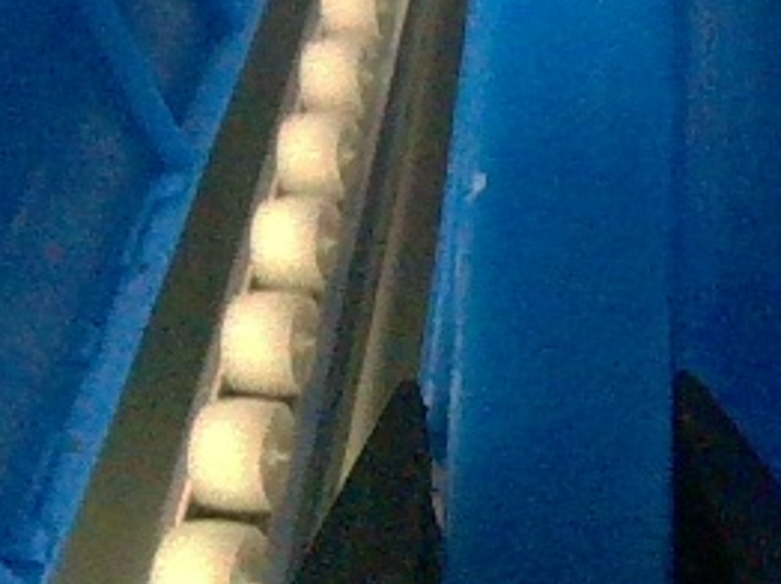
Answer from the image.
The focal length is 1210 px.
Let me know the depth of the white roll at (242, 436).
Approximately 33.5 centimetres.
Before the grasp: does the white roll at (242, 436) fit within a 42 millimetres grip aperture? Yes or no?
Yes.
